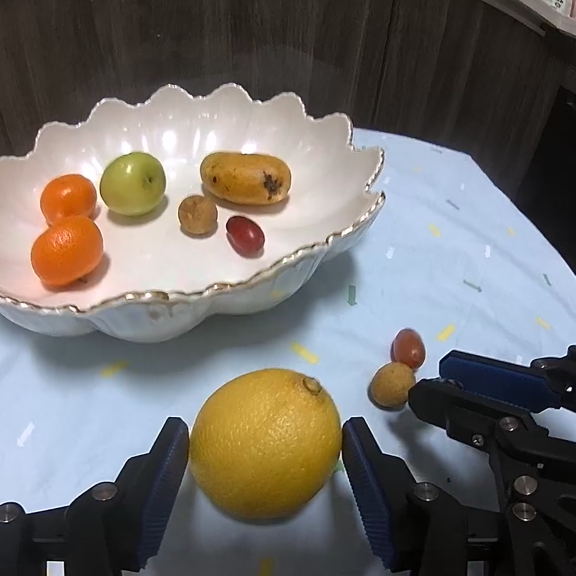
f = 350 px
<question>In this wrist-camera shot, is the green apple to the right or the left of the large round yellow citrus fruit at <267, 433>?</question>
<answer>Left</answer>
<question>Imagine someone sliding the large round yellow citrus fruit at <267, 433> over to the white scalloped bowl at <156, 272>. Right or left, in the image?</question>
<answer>Left</answer>
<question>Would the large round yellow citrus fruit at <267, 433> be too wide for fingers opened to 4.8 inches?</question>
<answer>No</answer>
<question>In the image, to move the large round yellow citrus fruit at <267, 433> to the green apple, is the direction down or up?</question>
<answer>Up</answer>
